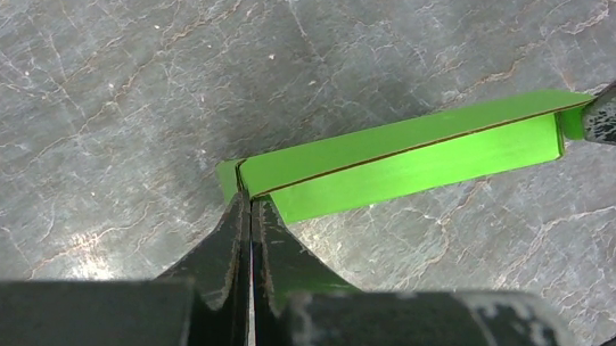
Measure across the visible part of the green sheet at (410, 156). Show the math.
Real span ≈ 2.5 cm
Edge pixels: (402, 122), (418, 191)
Span in pixels = √((418 − 402)² + (191 − 122)²) = 71 px
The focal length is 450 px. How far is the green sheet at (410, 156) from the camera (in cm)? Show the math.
Depth = focal length × real span ÷ span in pixels = 450 × 2.5 ÷ 71 = 15.8 cm
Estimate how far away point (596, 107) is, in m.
0.15
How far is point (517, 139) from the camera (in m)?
0.16
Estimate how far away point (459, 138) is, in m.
0.15
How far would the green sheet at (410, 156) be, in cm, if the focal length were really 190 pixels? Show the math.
Depth = focal length × real span ÷ span in pixels = 190 × 2.5 ÷ 71 = 6.7 cm
